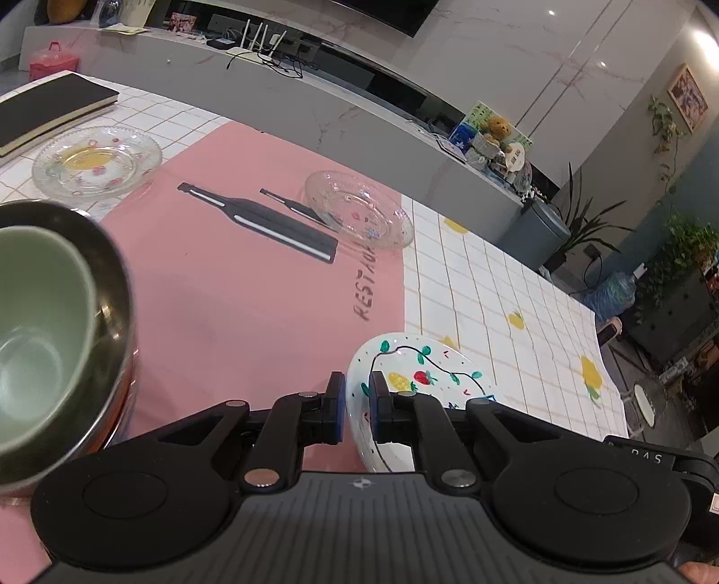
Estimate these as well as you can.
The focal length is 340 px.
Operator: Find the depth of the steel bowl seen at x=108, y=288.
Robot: about 0.10 m
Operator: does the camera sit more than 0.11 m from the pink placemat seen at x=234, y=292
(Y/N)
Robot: Y
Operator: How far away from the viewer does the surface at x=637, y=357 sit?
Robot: about 2.12 m
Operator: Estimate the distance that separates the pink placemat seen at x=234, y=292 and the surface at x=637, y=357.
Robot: about 3.15 m
